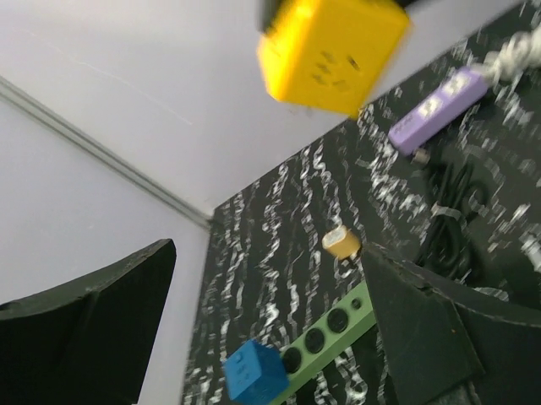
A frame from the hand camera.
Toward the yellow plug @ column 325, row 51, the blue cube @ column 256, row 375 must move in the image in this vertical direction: up.
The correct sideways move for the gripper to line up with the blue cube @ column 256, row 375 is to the left.
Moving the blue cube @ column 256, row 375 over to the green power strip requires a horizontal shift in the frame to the right.
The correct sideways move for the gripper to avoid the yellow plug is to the left.
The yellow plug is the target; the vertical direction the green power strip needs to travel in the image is up.
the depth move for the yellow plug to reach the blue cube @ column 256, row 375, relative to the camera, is farther
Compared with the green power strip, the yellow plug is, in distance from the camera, closer.
